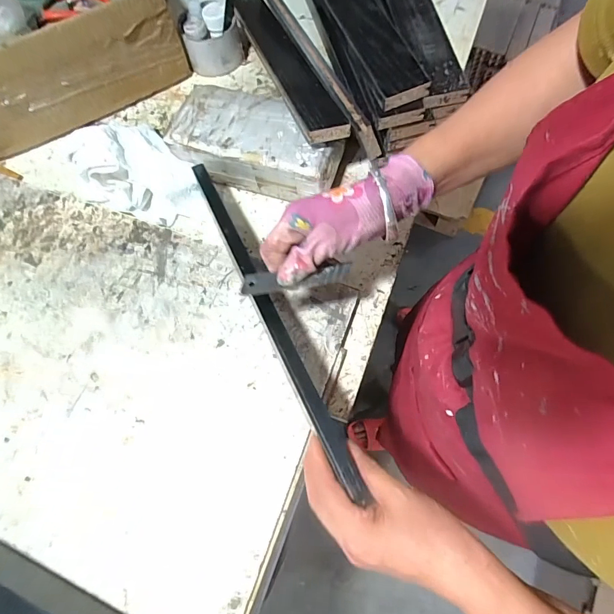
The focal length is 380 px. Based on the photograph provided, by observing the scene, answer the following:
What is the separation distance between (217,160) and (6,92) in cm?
30.2

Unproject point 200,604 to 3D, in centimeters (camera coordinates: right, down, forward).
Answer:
(-9.4, 26.0, 33.5)

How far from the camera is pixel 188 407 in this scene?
397 millimetres

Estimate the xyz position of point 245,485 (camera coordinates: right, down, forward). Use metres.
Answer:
(-0.059, 0.172, 0.368)

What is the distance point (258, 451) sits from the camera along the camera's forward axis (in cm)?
37.6

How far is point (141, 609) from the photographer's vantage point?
33.5 centimetres

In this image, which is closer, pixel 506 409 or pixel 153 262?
pixel 506 409

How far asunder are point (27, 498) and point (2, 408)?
0.100 metres

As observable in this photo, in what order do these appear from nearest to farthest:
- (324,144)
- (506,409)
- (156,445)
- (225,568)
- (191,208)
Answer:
(506,409), (225,568), (156,445), (324,144), (191,208)

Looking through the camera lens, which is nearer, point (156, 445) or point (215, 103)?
point (156, 445)

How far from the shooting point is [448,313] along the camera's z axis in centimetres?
33.5

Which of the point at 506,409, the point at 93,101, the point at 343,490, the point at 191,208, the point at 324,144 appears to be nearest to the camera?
the point at 506,409

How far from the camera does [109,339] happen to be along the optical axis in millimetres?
426

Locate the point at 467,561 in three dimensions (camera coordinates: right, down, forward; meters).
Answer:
(0.103, 0.163, 0.245)

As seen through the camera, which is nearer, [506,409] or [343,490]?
[506,409]

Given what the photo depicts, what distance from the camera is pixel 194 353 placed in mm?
415

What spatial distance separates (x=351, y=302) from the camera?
0.422 metres

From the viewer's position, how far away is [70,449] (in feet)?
1.271

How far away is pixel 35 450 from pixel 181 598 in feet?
0.673

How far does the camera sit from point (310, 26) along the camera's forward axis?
0.614m

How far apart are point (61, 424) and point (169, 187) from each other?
29.5 centimetres

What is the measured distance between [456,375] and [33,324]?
17.96 inches

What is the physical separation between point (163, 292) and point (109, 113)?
0.327 meters
